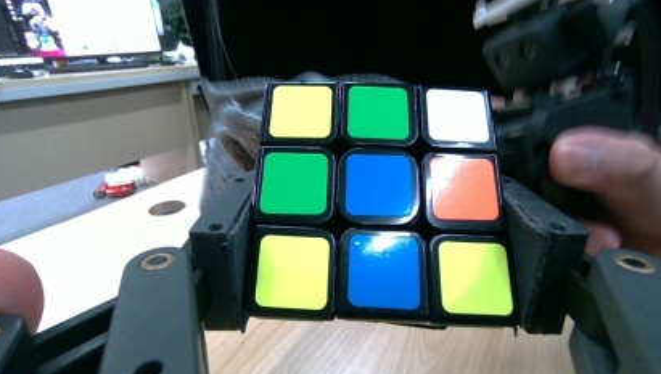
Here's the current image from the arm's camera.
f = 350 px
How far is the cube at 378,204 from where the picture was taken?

8.6cm.

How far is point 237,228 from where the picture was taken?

7.6cm.

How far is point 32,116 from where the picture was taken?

130.5cm.

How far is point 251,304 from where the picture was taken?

8.0cm.

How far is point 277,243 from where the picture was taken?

8.4cm.

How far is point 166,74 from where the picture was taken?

171.0cm.

